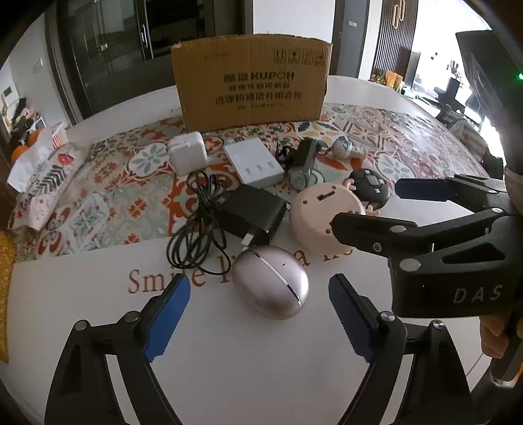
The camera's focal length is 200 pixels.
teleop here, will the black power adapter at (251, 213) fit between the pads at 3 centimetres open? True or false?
False.
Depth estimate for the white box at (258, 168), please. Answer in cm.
22.1 centimetres.
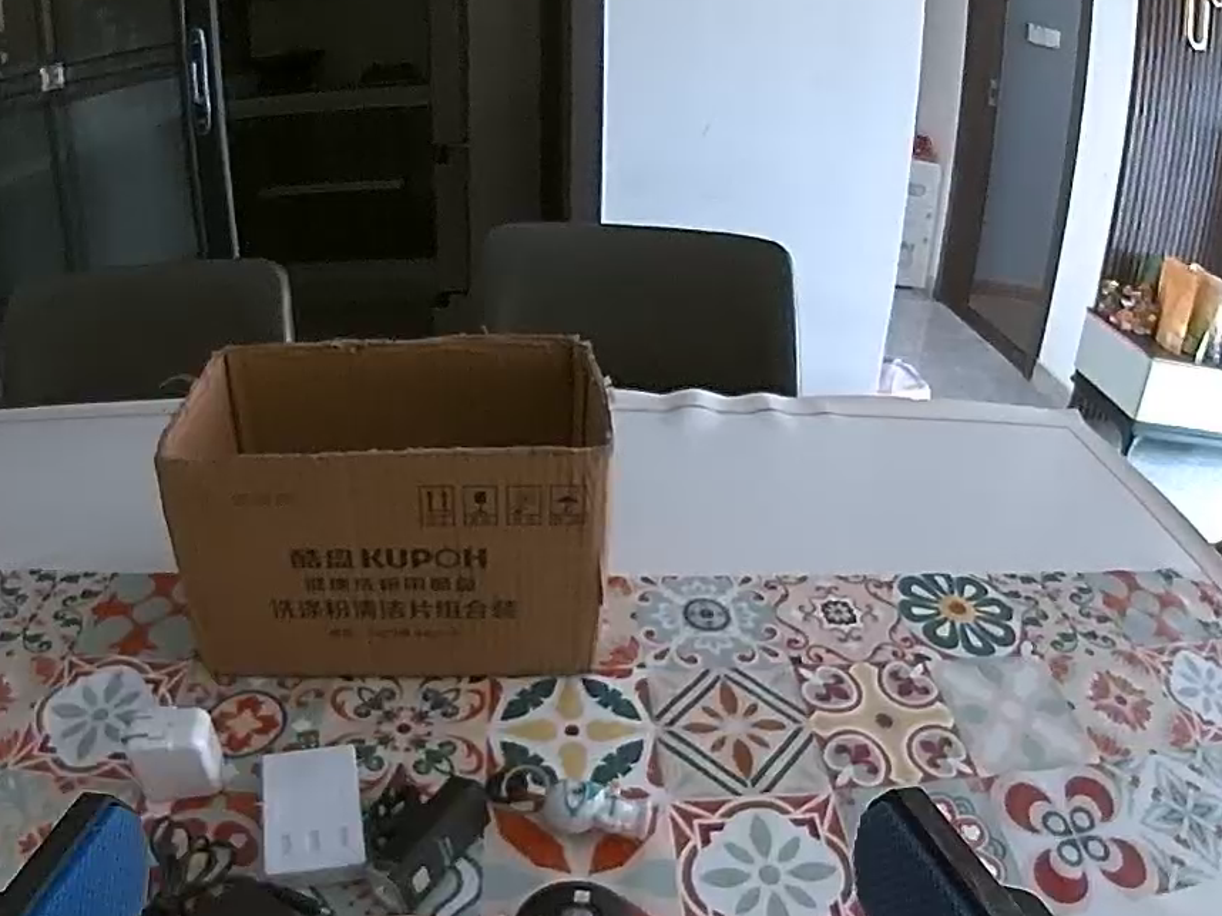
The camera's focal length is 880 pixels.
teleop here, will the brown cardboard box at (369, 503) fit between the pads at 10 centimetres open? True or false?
False.
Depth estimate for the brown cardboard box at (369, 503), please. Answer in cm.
42.9 centimetres.
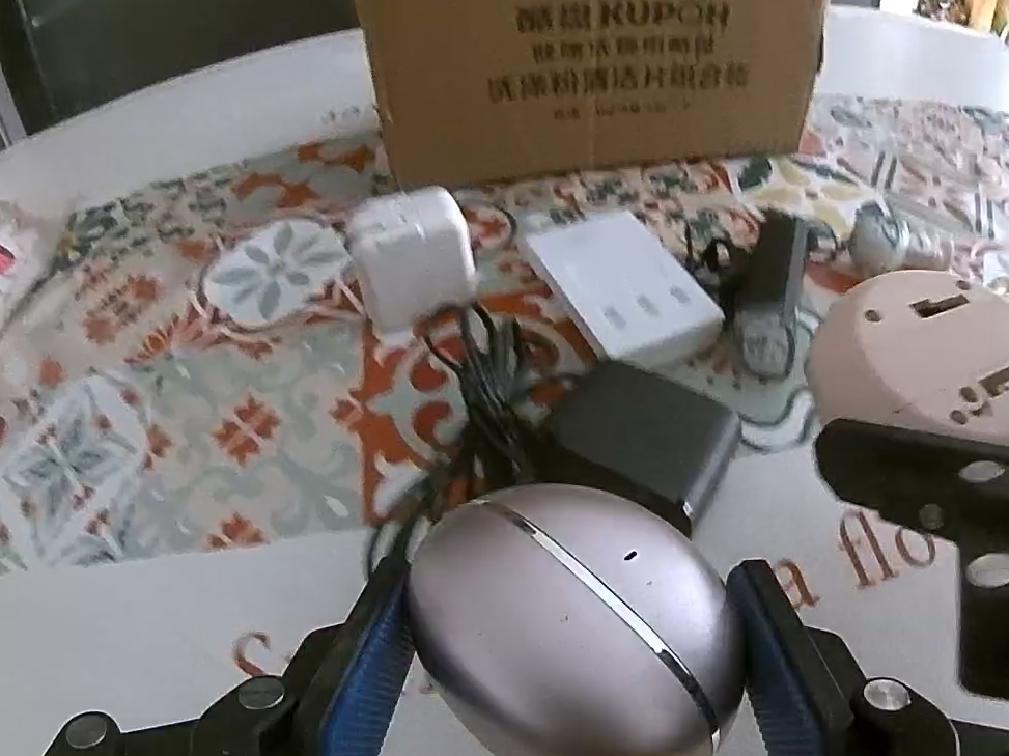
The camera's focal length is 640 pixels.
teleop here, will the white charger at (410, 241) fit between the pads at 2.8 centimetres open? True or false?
False.
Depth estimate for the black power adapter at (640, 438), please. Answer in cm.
17.6 centimetres.
